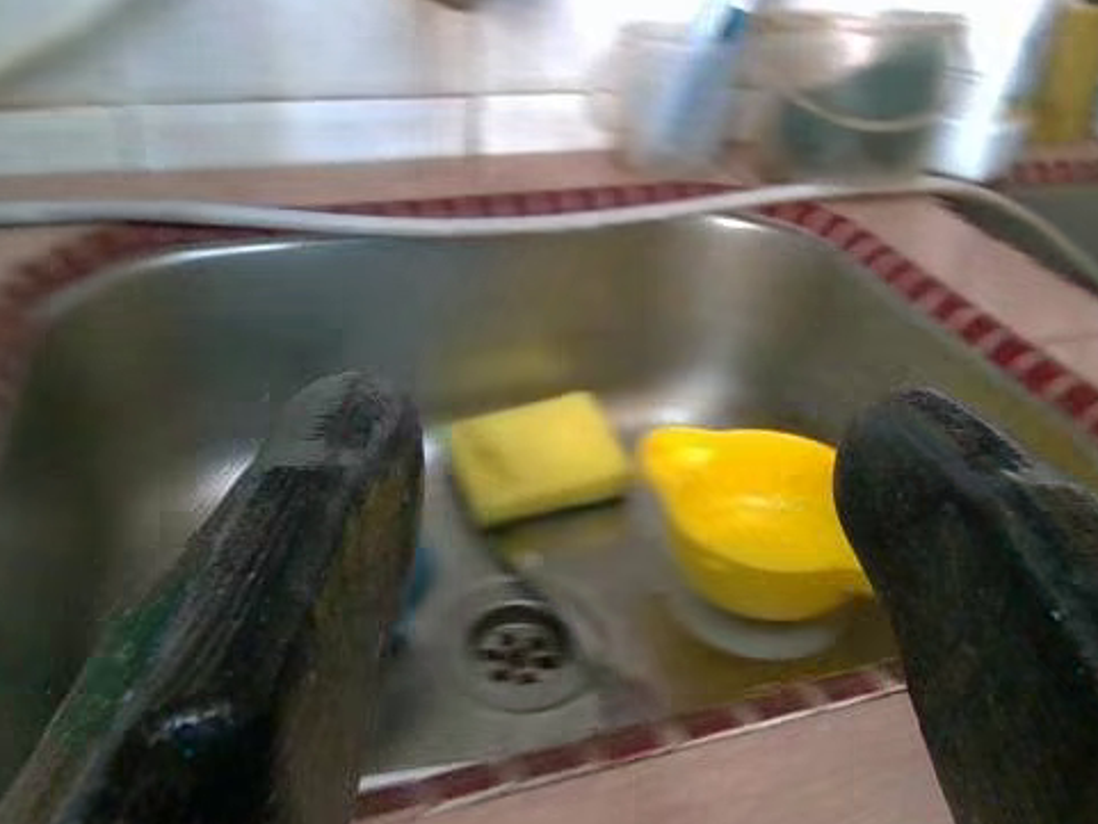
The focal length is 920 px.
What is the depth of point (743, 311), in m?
0.534
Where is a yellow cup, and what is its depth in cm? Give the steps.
Location: (756, 519)
Edges: (728, 430), (779, 622)
Size in pixels = √((779 - 728)² + (622 - 430)²) = 199 px
Physical size ≈ 10.3 cm
Distance = focal length × physical size / size in pixels = 920 × 10.3 / 199 = 47.6 cm
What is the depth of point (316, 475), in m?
0.075
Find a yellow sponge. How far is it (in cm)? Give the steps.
Location: (537, 453)
Edges: (457, 479), (619, 439)
Size in pixels = √((619 - 457)² + (479 - 439)²) = 167 px
Physical size ≈ 9.5 cm
Distance = focal length × physical size / size in pixels = 920 × 9.5 / 167 = 52.3 cm
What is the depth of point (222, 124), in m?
0.495
